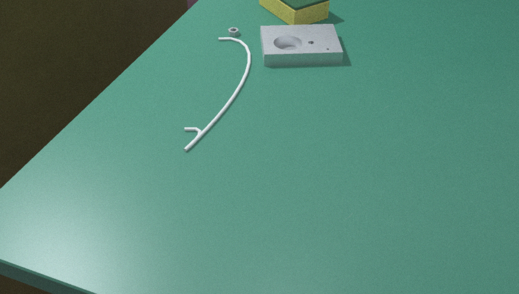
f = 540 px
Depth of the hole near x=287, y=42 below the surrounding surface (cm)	1.7
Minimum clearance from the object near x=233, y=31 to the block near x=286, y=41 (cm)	3.7
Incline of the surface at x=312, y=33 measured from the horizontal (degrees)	0
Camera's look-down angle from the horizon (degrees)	41
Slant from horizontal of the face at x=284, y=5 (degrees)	88
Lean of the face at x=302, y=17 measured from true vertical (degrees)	0
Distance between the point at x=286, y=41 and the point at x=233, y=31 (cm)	9.4
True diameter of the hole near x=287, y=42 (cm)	4.5
